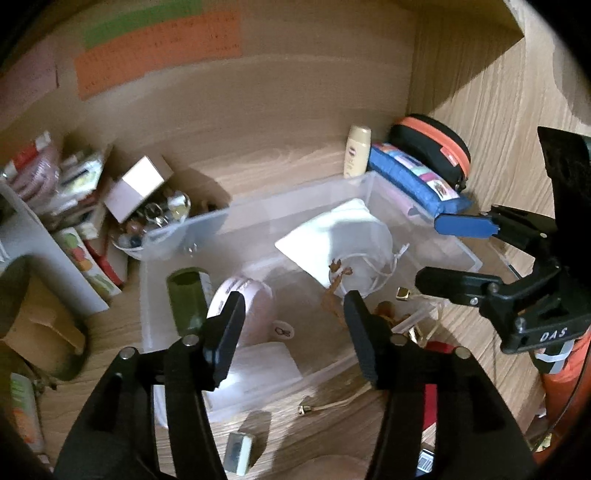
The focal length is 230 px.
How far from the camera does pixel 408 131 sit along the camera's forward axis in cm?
31.2

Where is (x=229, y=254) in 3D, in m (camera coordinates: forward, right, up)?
(0.236, -0.069, -0.018)

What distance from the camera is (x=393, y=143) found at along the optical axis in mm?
354

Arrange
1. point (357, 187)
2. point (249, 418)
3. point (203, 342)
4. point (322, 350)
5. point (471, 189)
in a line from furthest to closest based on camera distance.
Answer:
1. point (471, 189)
2. point (357, 187)
3. point (322, 350)
4. point (249, 418)
5. point (203, 342)

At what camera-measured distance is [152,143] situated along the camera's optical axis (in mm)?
226

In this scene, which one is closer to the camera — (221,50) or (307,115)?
(221,50)

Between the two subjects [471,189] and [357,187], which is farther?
[471,189]

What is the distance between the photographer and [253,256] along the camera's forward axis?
252mm

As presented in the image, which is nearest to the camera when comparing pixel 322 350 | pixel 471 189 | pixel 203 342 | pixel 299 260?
pixel 203 342

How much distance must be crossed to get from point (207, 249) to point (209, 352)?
160mm

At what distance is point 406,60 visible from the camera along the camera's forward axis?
283 mm

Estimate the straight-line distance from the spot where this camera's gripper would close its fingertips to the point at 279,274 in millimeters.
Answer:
110

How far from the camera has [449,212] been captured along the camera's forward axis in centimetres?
25.8

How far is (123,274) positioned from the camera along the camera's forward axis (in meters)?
0.207

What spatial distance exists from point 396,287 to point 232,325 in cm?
19.4

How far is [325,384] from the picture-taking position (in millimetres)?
156

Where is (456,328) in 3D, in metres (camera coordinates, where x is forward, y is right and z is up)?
(0.183, 0.177, -0.098)

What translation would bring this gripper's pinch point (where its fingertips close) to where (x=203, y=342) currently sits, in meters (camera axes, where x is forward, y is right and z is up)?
(-0.056, -0.034, -0.005)

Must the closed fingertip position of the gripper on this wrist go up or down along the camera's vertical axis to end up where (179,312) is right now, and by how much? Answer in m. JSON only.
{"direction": "down", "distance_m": 0.025}

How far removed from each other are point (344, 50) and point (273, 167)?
22.4cm

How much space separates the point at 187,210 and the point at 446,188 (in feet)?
1.163

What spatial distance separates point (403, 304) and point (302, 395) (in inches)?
5.35

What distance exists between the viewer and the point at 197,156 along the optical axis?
270 mm

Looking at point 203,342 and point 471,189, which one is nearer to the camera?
point 203,342

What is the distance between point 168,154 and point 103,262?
0.516 feet

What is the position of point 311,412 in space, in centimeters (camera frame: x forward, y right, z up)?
(13.9, 1.5, -13.8)

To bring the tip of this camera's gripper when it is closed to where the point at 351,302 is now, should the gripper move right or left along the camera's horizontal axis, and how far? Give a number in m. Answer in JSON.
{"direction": "right", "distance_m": 0.029}
